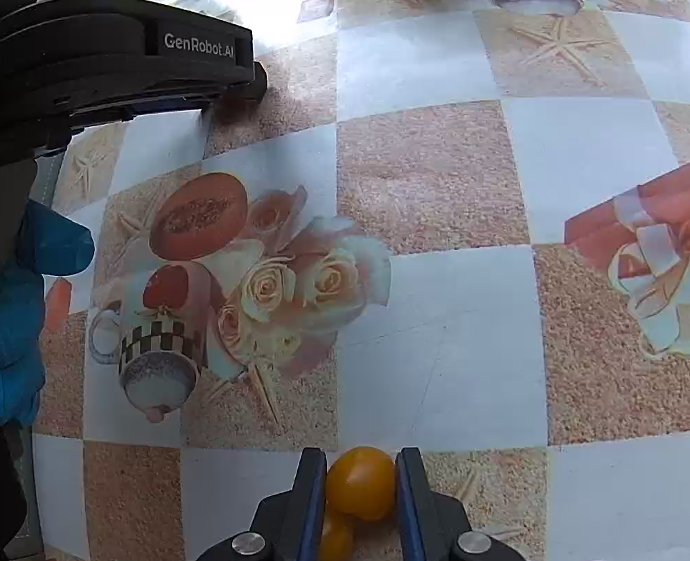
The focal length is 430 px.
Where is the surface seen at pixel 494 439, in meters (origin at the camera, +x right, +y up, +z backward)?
(0.045, -0.046, -0.114)

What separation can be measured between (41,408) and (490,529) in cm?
22.5

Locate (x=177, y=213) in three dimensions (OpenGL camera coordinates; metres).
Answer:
(-0.076, 0.033, -0.182)

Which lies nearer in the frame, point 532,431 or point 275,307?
point 532,431

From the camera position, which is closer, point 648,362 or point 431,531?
point 431,531

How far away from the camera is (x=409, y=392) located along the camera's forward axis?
0.127 metres

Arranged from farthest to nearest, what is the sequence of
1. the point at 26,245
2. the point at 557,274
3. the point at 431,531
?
the point at 557,274
the point at 26,245
the point at 431,531

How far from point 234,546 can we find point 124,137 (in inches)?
9.17

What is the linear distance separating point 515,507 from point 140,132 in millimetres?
252

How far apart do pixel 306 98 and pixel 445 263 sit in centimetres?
10.1

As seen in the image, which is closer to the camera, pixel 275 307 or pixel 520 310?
pixel 520 310

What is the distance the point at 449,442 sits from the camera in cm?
11.8

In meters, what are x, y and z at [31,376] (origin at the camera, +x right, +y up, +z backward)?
(-0.091, -0.023, -0.097)

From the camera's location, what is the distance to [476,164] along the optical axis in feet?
0.472

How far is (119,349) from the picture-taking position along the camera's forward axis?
171mm

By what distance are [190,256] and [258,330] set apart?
0.163 ft

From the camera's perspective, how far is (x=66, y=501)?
160mm

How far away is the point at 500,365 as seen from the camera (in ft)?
0.396

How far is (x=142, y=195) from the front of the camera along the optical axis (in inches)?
7.69

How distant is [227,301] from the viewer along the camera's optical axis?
15.8 centimetres

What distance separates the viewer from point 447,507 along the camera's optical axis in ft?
0.274

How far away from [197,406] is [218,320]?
34mm

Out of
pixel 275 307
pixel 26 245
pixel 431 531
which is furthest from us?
pixel 275 307
